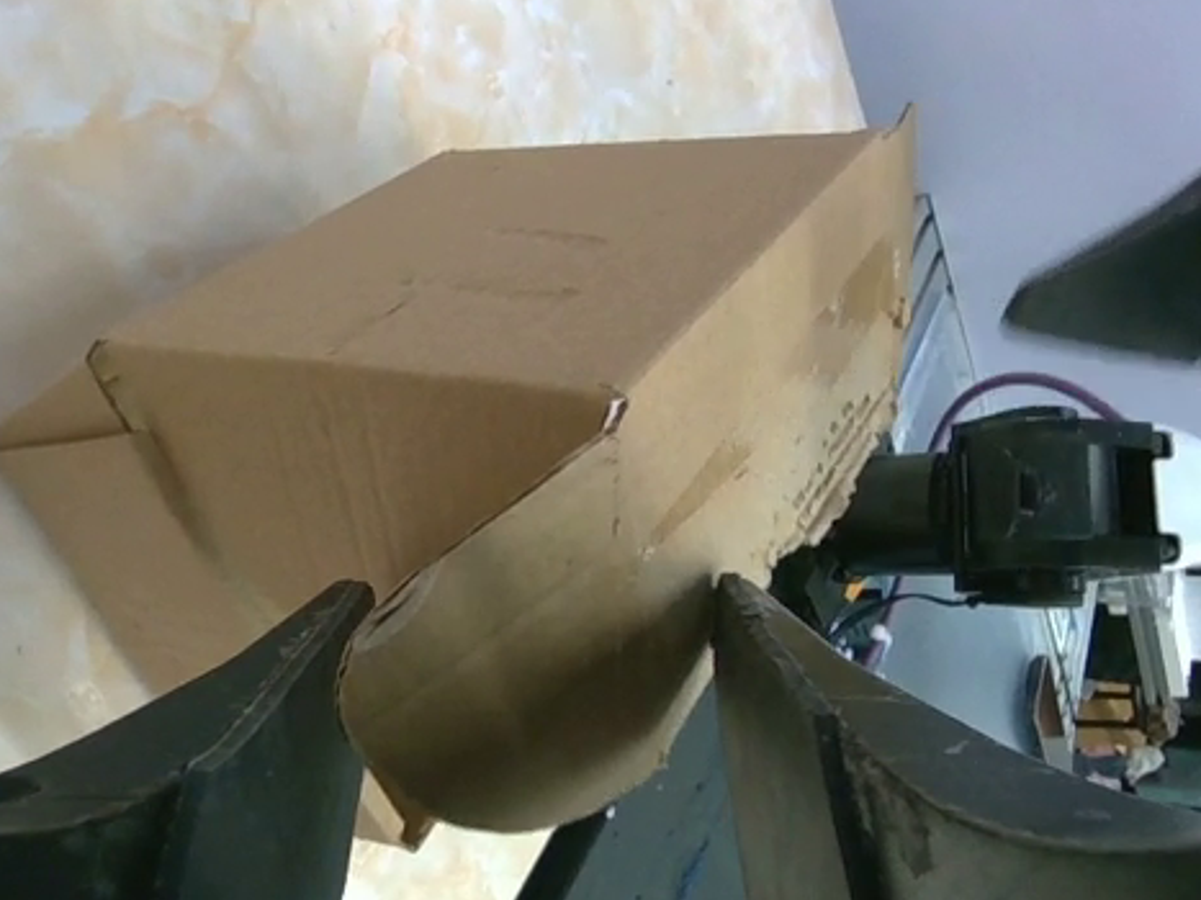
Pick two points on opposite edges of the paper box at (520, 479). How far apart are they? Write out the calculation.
Physical size ≈ 18.7 cm
Edges: (145, 680), (910, 272)
Size in pixels = sqrt((910 - 145)^2 + (680 - 272)^2) = 867 px
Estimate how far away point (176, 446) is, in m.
0.17
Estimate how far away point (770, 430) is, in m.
0.15
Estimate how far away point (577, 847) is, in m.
0.36
